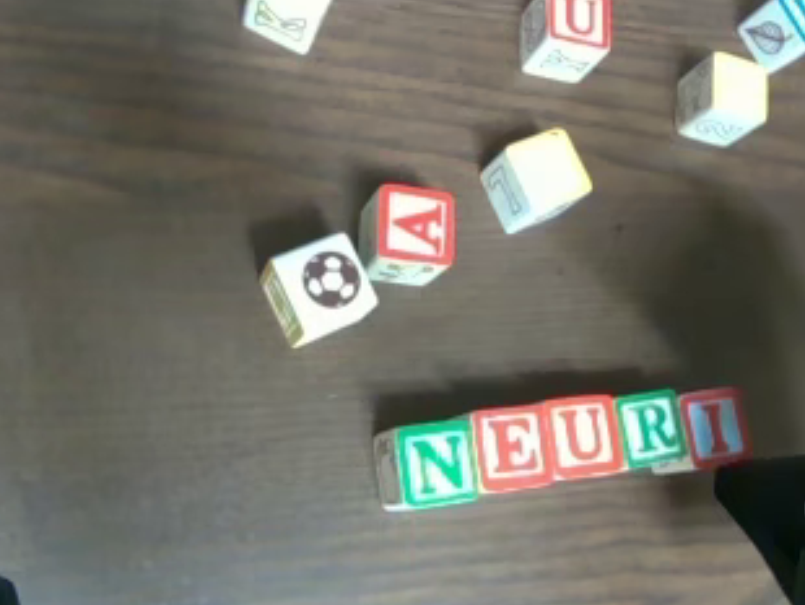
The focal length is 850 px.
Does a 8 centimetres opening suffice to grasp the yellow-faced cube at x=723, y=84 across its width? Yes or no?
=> yes
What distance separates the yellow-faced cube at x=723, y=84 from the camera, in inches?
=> 15.2
